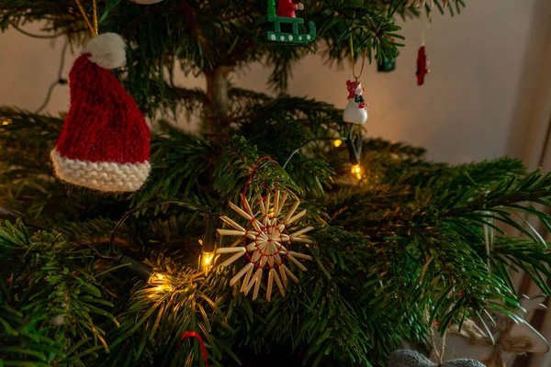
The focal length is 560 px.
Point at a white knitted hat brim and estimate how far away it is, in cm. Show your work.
Pixel: (101, 173)
Endpoints: (53, 167), (146, 179)
Apparent span = √((146 − 53)² + (179 − 167)²) = 94 px
Physical span ≈ 5.3 cm
Distance from the camera = focal length × physical span ÷ apparent span = 560 × 5.3 ÷ 94 = 31.6 cm
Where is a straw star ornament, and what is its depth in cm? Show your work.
Pixel: (264, 243)
Endpoints: (255, 298), (275, 190)
Apparent span = √((275 − 255)² + (298 − 190)²) = 110 px
Physical span ≈ 7.0 cm
Distance from the camera = focal length × physical span ÷ apparent span = 560 × 7.0 ÷ 110 = 35.6 cm
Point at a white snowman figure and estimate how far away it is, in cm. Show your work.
Pixel: (355, 105)
Endpoints: (354, 82), (356, 123)
Apparent span = √((356 − 354)² + (123 − 82)²) = 41 px
Physical span ≈ 3.1 cm
Distance from the camera = focal length × physical span ÷ apparent span = 560 × 3.1 ÷ 41 = 42.3 cm
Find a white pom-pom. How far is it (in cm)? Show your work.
Pixel: (106, 50)
Endpoints: (86, 45), (125, 56)
Apparent span = √((125 − 86)² + (56 − 45)²) = 41 px
Physical span ≈ 2.3 cm
Distance from the camera = focal length × physical span ÷ apparent span = 560 × 2.3 ÷ 41 = 31.4 cm
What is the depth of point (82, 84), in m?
0.328
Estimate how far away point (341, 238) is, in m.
0.371
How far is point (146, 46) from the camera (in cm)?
42.9
